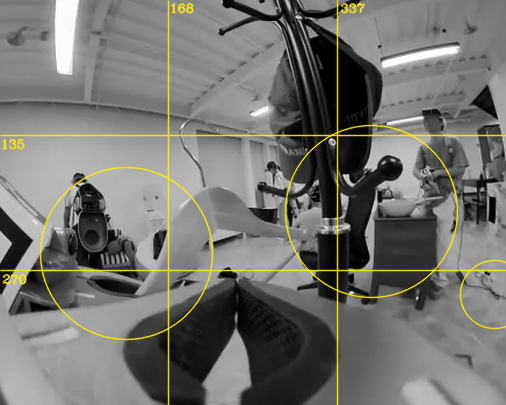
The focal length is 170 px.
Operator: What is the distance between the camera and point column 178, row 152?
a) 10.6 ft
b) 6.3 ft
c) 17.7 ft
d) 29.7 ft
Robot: a)
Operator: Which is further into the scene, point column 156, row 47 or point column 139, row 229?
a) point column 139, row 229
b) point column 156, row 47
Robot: a)
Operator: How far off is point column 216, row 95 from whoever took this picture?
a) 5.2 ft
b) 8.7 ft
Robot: b)
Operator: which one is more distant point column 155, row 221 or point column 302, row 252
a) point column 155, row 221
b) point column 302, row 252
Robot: a)
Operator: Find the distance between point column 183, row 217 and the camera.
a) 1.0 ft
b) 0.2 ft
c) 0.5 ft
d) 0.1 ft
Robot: c)
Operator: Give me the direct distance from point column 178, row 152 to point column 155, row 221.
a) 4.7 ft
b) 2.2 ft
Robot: a)
